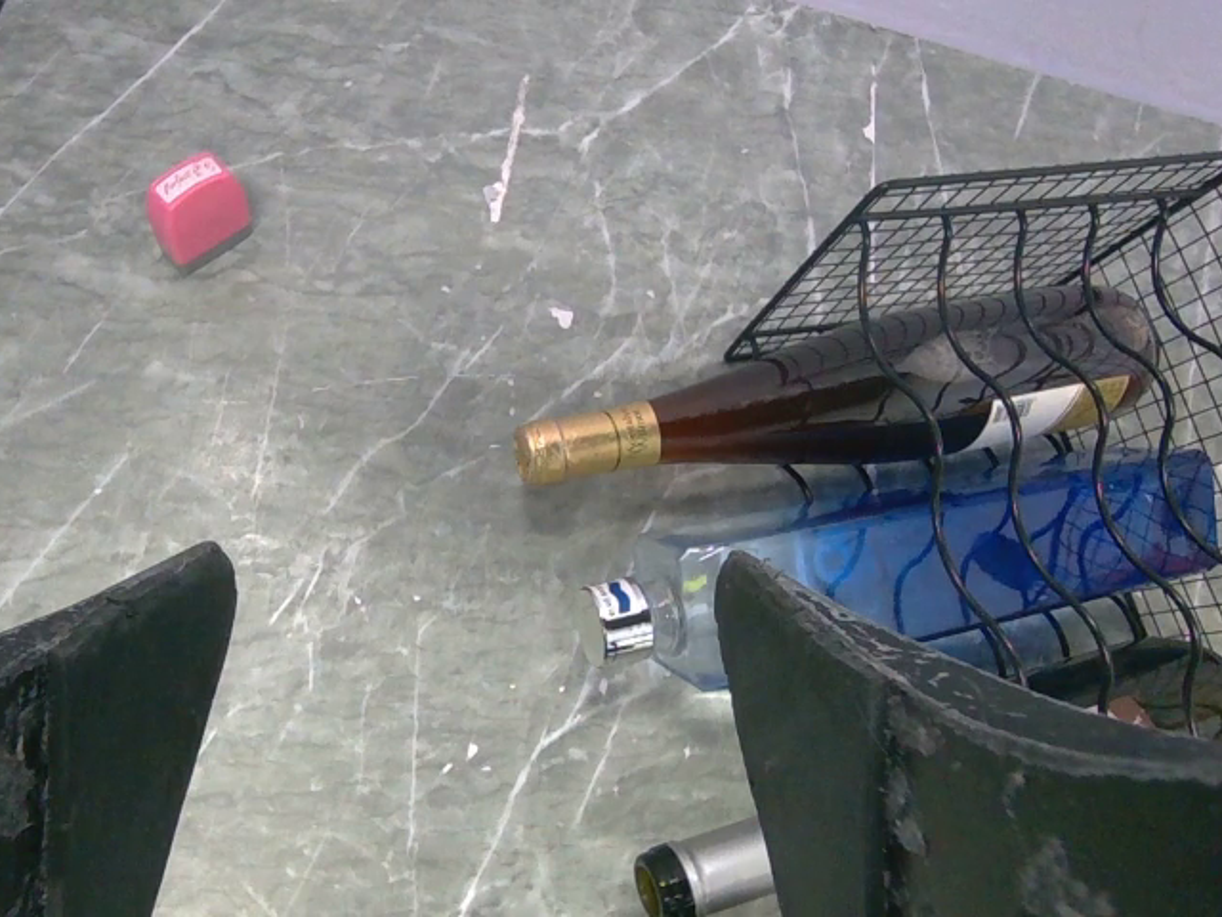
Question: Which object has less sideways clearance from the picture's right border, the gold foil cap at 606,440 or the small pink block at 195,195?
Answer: the gold foil cap

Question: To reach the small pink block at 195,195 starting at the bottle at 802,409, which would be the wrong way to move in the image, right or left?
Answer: right

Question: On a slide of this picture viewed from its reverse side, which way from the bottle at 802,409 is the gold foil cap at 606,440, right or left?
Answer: right

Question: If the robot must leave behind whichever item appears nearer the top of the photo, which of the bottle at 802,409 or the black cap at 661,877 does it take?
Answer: the black cap

